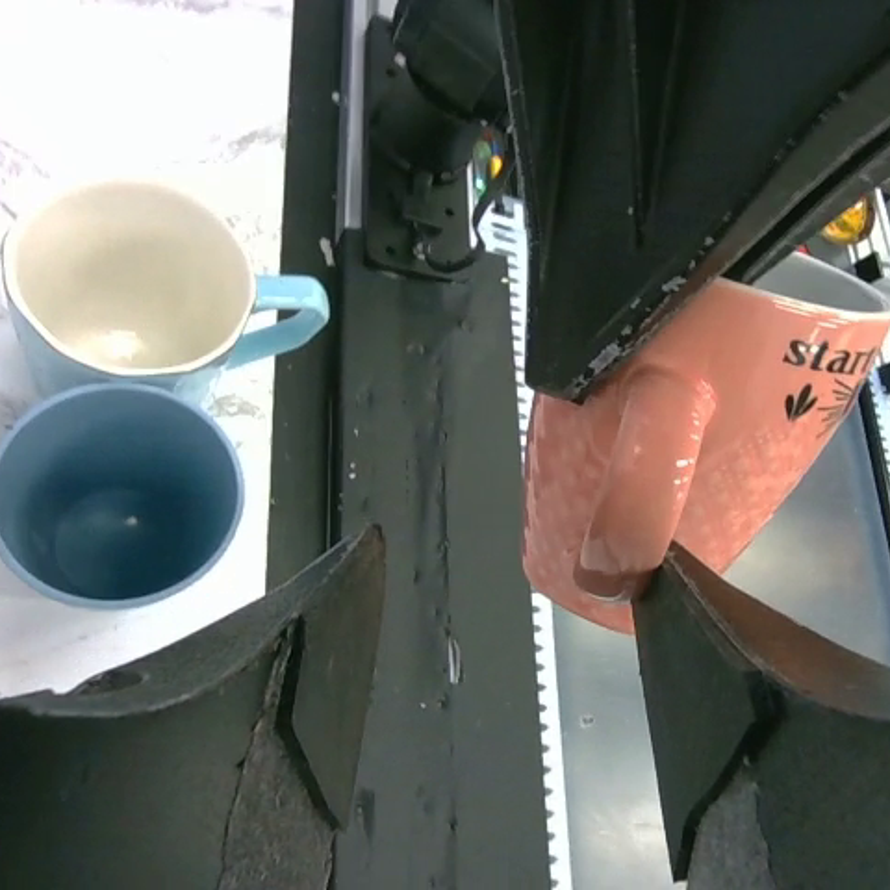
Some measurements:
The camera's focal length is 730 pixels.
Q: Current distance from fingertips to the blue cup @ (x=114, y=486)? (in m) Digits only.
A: 0.252
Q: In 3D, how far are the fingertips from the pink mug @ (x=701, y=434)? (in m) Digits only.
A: 0.048
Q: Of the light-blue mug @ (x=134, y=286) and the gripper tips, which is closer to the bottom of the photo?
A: the gripper tips
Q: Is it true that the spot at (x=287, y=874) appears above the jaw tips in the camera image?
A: no
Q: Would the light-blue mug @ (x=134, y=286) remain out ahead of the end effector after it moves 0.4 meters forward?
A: no
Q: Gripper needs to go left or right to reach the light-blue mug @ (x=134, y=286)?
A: left
